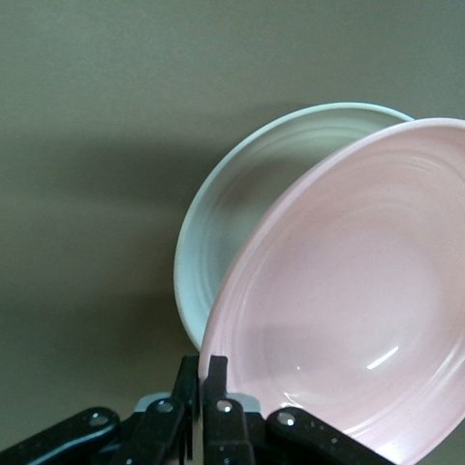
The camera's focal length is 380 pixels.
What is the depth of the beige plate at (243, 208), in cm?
21.6
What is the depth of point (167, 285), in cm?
24.4
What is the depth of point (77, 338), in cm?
24.4
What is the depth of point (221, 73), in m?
0.208
